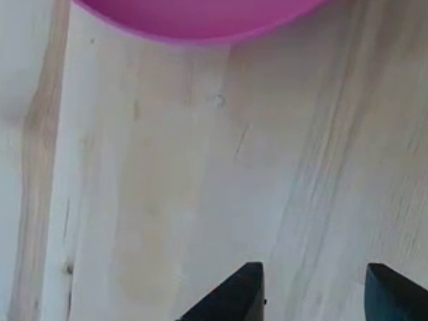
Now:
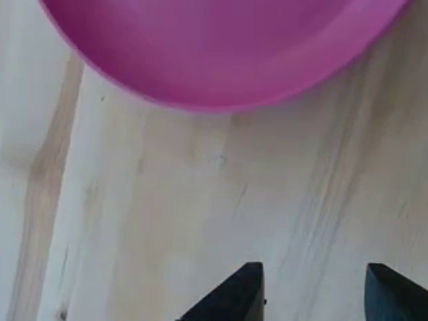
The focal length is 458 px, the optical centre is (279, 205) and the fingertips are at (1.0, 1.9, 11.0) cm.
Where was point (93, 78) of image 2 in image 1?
[80, 16]
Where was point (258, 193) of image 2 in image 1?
[258, 137]
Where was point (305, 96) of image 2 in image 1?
[305, 25]
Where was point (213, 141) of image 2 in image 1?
[209, 78]
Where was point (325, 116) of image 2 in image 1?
[326, 49]
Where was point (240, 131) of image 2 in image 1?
[237, 67]
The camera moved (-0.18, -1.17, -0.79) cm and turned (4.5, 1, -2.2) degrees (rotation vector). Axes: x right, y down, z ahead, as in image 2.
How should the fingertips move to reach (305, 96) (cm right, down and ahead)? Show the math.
Match in image 1: (305, 25)
Lens distortion: small
Without the rotation = (305, 25) rotated by (-4.5, -1, 2.2) degrees = (302, 66)
Parallax in y = 66 - 96 = -30 px
Pixels from centre = 66 - 205 = -139 px
Depth = (focal length * move down - pixels from centre * move ahead) / parallax = (458 * (-1.17) - (-139) * (-0.79)) / (-30) = (-535.86 - 109.81) / (-30) = -645.67 / (-30) = 21.5 cm
Right of the camera = (x - centre x) * depth / focal length = (305 - 279) * 21.5 / 458 = 1.2 cm
Down from the camera = (y - centre y) * depth / focal length = (96 - 205) * 21.5 / 458 = -5.1 cm
Offset = (right, down, depth) - fingertips = (1.2, -5.1, 21.5) - (1.0, 1.9, 11.0) = (0.2, -7.0, 10.5) cm
If I closed now, would that point be between the fingertips? no
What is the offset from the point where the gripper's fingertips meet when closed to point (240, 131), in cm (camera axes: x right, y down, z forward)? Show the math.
Match in image 1: (237, 67)
Lens distortion: small
Without the rotation = (237, 67) rotated by (-4.5, -1, 2.2) degrees = (234, 104)
Parallax in y = 104 - 131 = -27 px
Pixels from centre = 104 - 205 = -101 px
Depth = (focal length * move down - pixels from centre * move ahead) / parallax = (458 * (-1.17) - (-101) * (-0.79)) / (-27) = (-535.86 - 79.79) / (-27) = -615.65 / (-27) = 22.8 cm
Right of the camera = (x - centre x) * depth / focal length = (240 - 279) * 22.8 / 458 = -1.9 cm
Down from the camera = (y - centre y) * depth / focal length = (131 - 205) * 22.8 / 458 = -3.7 cm
Offset = (right, down, depth) - fingertips = (-1.9, -3.7, 22.8) - (1.0, 1.9, 11.0) = (-2.9, -5.6, 11.8) cm
If I closed now, would that point be between the fingertips? no
